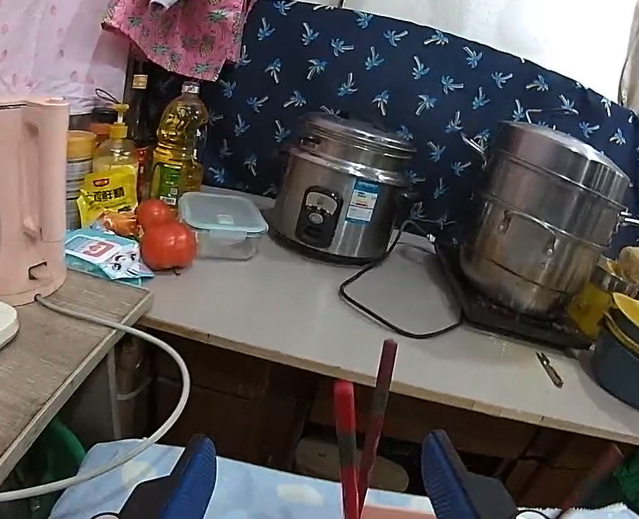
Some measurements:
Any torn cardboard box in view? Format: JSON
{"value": false}
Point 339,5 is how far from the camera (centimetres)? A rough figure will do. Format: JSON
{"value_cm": 98}
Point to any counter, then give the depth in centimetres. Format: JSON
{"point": [316, 320], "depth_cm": 62}
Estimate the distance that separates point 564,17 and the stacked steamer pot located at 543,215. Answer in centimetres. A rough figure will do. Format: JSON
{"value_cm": 72}
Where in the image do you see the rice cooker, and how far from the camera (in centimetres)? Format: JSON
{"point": [340, 187], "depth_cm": 75}
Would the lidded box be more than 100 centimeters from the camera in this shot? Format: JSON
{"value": false}
